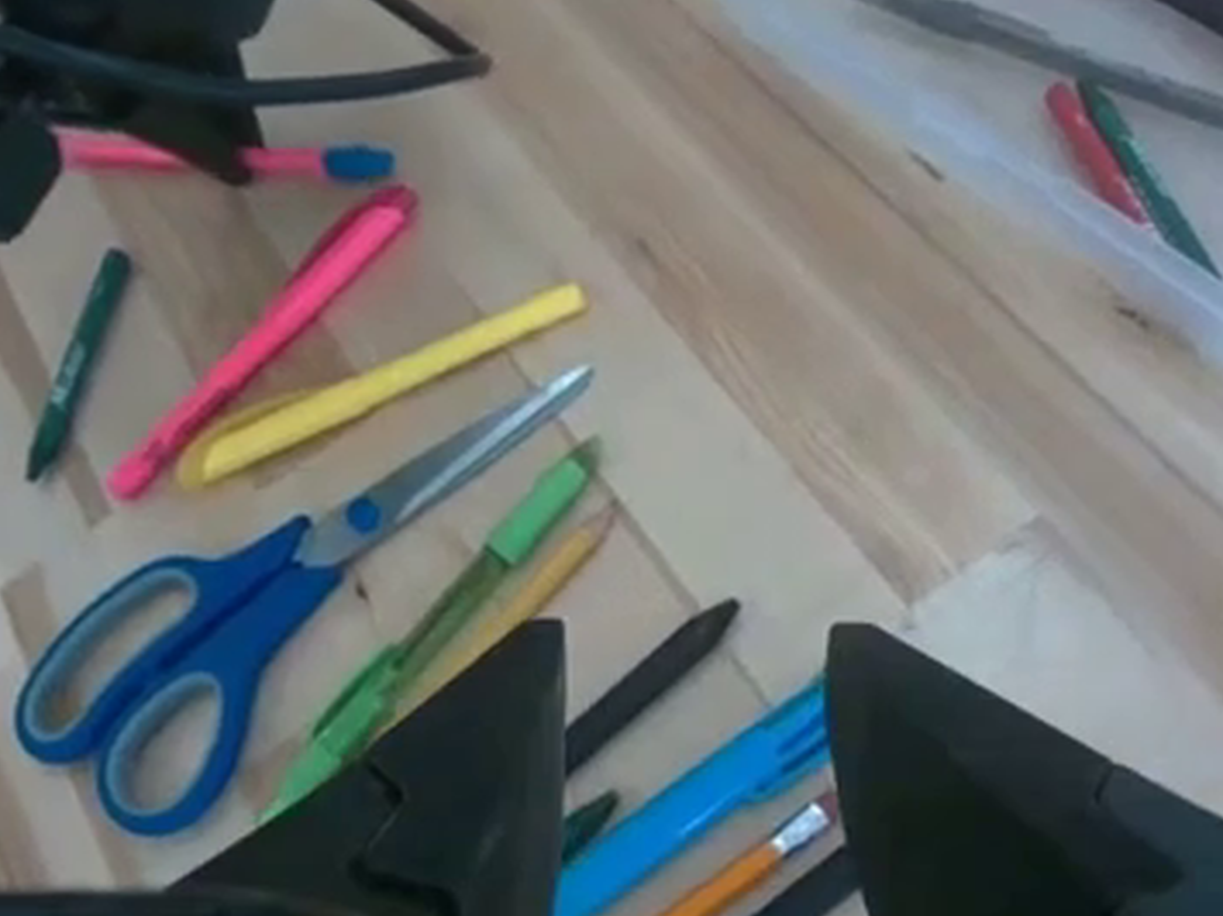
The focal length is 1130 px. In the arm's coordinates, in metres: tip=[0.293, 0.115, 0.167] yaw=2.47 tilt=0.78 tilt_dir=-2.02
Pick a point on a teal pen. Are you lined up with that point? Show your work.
Teal pen: at (111, 277)
Where the gripper would land, going straight down: (793, 834)
Offset right in the image ≈ -0.225 m
Offset up in the image ≈ 0.190 m
Image right, in the arm's axes = (cos(yaw), sin(yaw)) = (cos(2.47), sin(2.47)) = (-0.783, 0.622)
Image up, in the arm's axes = (-sin(yaw), cos(yaw)) = (-0.622, -0.783)
Move = offset right × image right + offset up × image up = -0.225 × (-0.783, 0.622) + 0.190 × (-0.622, -0.783) = (0.058, -0.289) m
Goal = tip + move = (0.293, 0.115) + (0.058, -0.289) = (0.351, -0.174) m
Length of the move = √(0.058² + (-0.289)²) = 0.295 m
Lined up (within 0.02 m)? 0.295 ≥ 0.02, so no
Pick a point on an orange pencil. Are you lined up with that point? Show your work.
Orange pencil: at (738, 879)
Where the gripper would land, going straight down: (793, 834)
Offset right in the image ≈ -0.014 m
Offset up in the image ≈ -0.011 m
Image right, in the arm's axes = (cos(yaw), sin(yaw)) = (cos(2.47), sin(2.47)) = (-0.783, 0.622)
Image up, in the arm's axes = (-sin(yaw), cos(yaw)) = (-0.622, -0.783)
Move = offset right × image right + offset up × image up = -0.014 × (-0.783, 0.622) + (-0.011) × (-0.622, -0.783) = (0.018, 0.000) m
Goal = tip + move = (0.293, 0.115) + (0.018, 0.000) = (0.311, 0.115) m
Length of the move = √(0.018² + 0.000²) = 0.018 m
Lined up (within 0.02 m)? 0.018 < 0.02, so yes
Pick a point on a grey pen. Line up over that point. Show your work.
Grey pen: at (945, 15)
Where the gripper would land, going straight down: (793, 834)
Offset right in the image ≈ 0.064 m
Offset up in the image ≈ 0.249 m
Image right, in the arm's axes = (cos(yaw), sin(yaw)) = (cos(2.47), sin(2.47)) = (-0.783, 0.622)
Image up, in the arm's axes = (-sin(yaw), cos(yaw)) = (-0.622, -0.783)
Move = offset right × image right + offset up × image up = 0.064 × (-0.783, 0.622) + 0.249 × (-0.622, -0.783) = (-0.205, -0.155) m
Goal = tip + move = (0.293, 0.115) + (-0.205, -0.155) = (0.088, -0.040) m
Length of the move = √((-0.205)² + (-0.155)²) = 0.257 m
Lined up already (within 0.02 m)? 0.257 ≥ 0.02, so no
